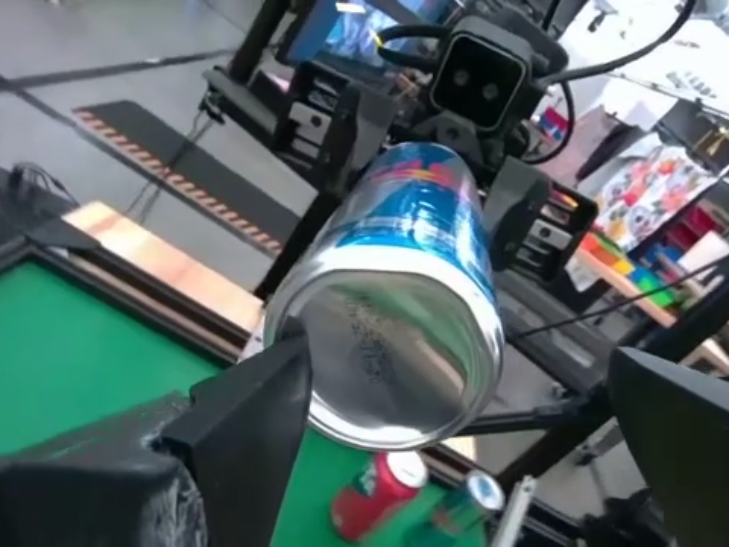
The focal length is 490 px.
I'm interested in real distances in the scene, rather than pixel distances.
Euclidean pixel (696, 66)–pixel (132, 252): 4.94 m
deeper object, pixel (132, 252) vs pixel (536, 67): Pixel (132, 252)
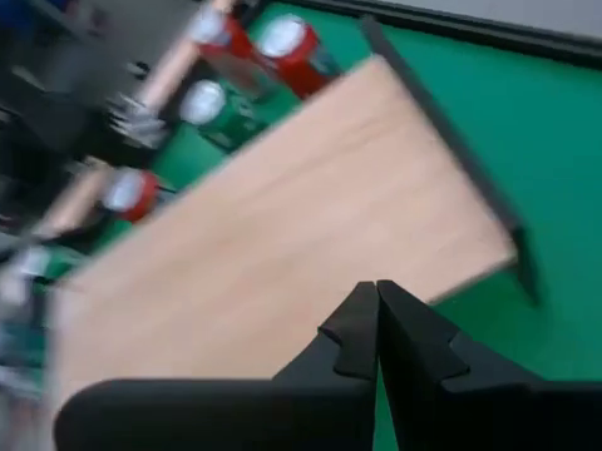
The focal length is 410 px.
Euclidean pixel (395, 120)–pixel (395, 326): 0.25 m
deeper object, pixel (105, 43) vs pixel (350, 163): Pixel (105, 43)
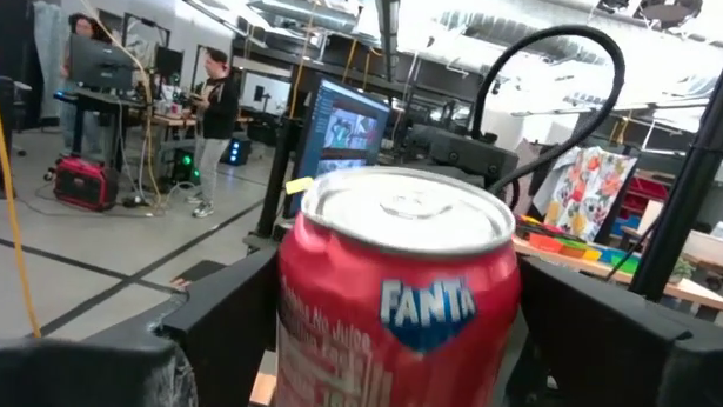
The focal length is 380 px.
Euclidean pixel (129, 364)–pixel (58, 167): 4.37 m
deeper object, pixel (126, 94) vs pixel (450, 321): Pixel (126, 94)
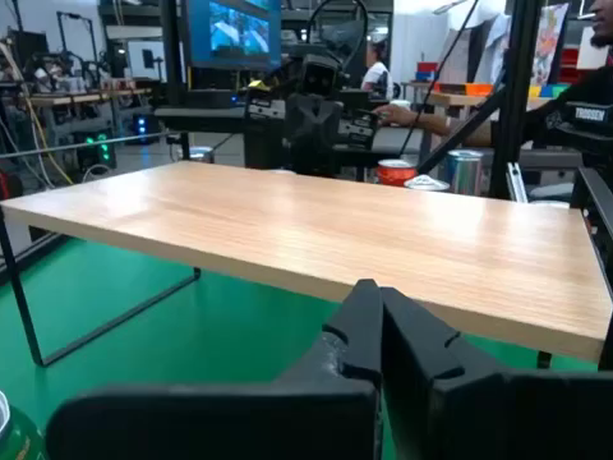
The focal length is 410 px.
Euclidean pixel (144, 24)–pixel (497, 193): 4.51 m
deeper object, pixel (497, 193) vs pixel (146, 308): Pixel (497, 193)
